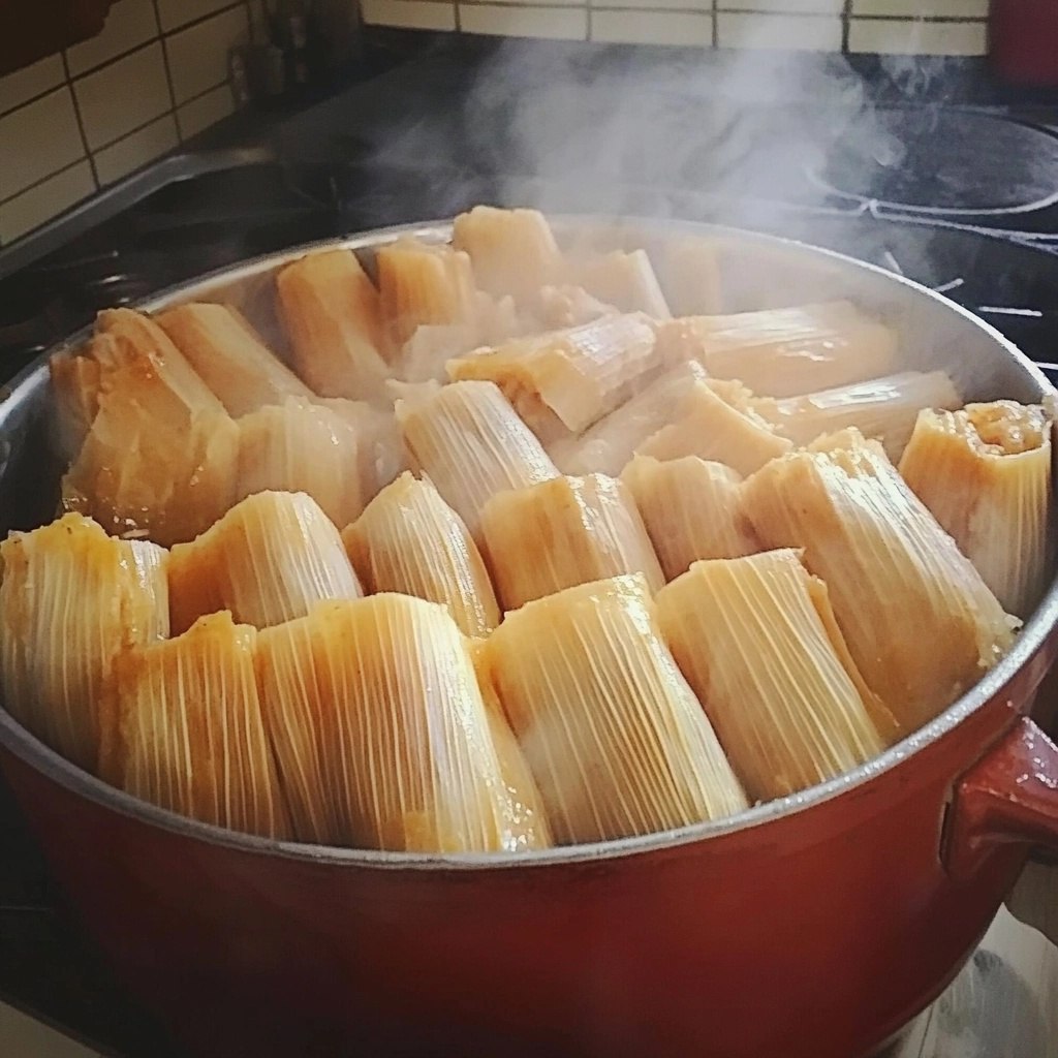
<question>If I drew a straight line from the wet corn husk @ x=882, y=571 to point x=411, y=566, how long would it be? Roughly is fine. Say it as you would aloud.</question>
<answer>sixteen centimetres</answer>
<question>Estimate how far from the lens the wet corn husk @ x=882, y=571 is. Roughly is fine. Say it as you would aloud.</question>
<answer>sixty-seven centimetres</answer>
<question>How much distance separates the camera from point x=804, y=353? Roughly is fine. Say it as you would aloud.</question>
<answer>seventy-eight centimetres</answer>
